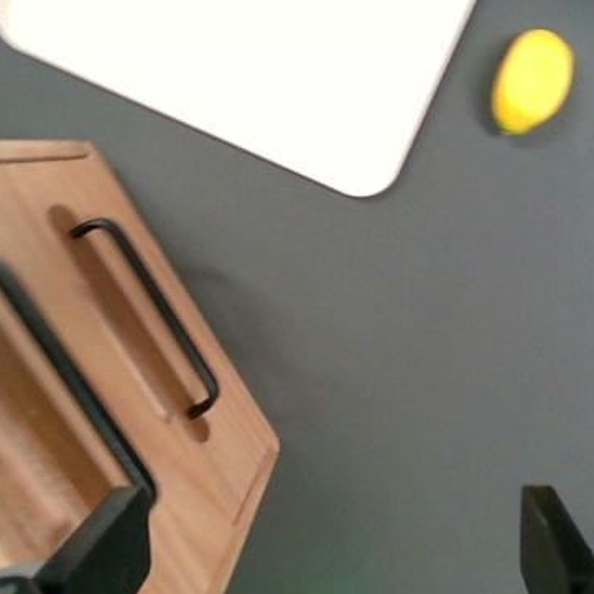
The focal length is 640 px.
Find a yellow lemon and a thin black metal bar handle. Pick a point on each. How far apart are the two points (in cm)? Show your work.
Yellow lemon: at (533, 81), depth ≈ 50.2 cm
Thin black metal bar handle: at (102, 222), depth ≈ 46.2 cm
Offset across the image ≈ 34.6 cm
Depth offset = 50.2 - 46.2 = 4.0 cm
Straight-line distance = √(offset across the image² + depth offset²) = √(34.6² + 4.0²) = 34.8 cm
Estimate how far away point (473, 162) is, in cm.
56.1
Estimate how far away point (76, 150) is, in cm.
54.3
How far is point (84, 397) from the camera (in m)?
0.329
